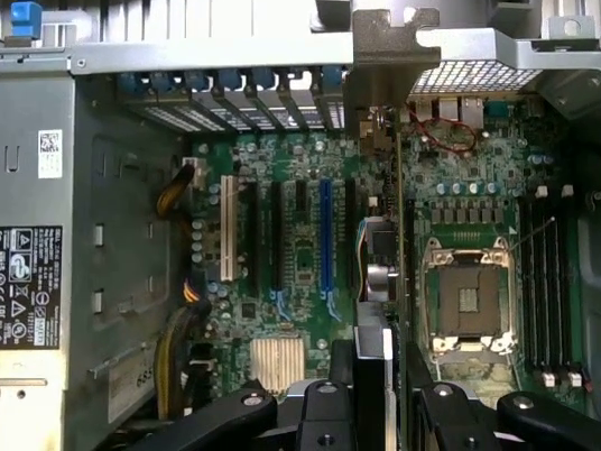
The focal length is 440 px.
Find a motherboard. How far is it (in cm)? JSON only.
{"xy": [281, 201], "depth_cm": 37.3}
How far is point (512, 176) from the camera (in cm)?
36.8
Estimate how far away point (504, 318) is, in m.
0.360
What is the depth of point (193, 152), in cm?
38.3
